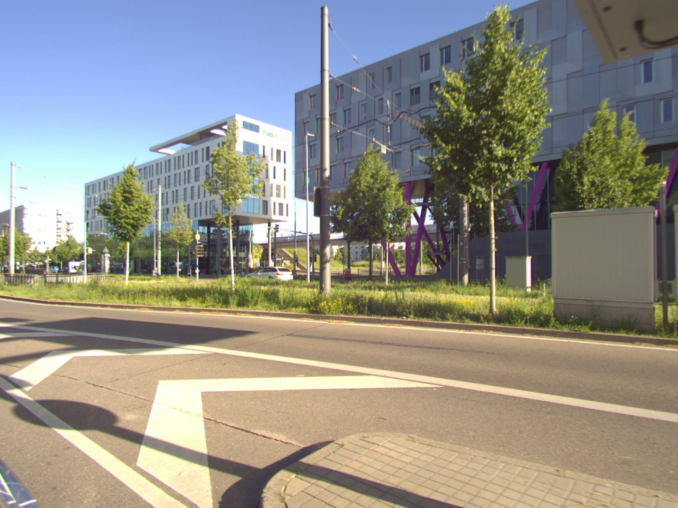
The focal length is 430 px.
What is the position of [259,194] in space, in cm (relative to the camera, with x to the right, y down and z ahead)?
(-328, -240, 1749)

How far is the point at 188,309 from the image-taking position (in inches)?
489

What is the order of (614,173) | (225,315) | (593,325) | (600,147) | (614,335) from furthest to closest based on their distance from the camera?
(600,147) → (614,173) → (225,315) → (593,325) → (614,335)

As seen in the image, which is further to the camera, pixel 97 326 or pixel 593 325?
pixel 97 326

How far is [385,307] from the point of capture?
10.3 meters

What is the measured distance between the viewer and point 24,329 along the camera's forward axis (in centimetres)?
990

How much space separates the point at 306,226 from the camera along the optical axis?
2885cm

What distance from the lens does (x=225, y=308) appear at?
12.2 m

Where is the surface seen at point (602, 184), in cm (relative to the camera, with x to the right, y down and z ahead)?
(1063, -274, 1741)

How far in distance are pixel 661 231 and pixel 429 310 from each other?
456cm

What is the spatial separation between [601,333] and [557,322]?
0.84 metres

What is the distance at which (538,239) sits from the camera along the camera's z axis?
4354 centimetres

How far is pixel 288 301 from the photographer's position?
12267 millimetres

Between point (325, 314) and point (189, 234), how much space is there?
104ft

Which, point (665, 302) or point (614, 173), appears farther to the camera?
point (614, 173)

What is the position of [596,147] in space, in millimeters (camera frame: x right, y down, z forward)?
(10749, -4333, 18042)

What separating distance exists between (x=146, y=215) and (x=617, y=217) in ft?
71.3

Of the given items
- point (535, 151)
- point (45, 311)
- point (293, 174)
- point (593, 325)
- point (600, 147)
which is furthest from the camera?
point (293, 174)

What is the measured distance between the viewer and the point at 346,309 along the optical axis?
421 inches

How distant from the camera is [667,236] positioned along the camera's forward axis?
7.77m

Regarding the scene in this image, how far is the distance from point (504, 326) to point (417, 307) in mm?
2274

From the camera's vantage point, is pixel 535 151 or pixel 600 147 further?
pixel 600 147

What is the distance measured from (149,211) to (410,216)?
14.2 metres
